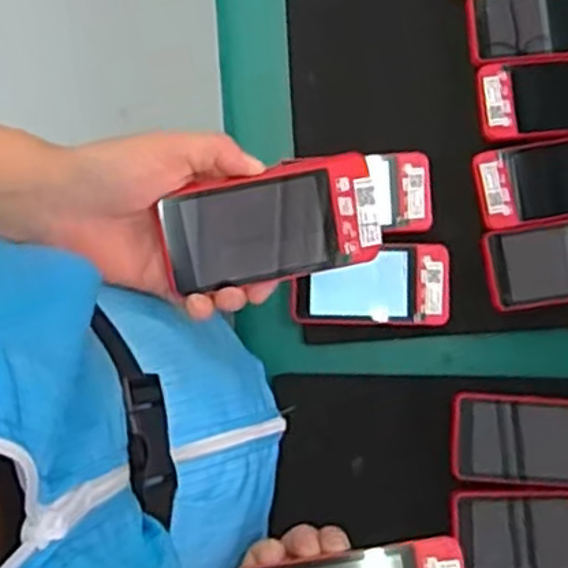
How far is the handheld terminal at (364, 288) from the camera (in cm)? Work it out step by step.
Endpoints: (294, 287), (450, 286)
Actual size: about 12.0 cm
Size in pixels = sqrt((450 - 294)^2 + (287 - 286)^2) = 156 px
Focal length: about 810 px
Distance from the camera = focal length * actual size / size in pixels = 810 * 12.0 / 156 = 62.3 cm
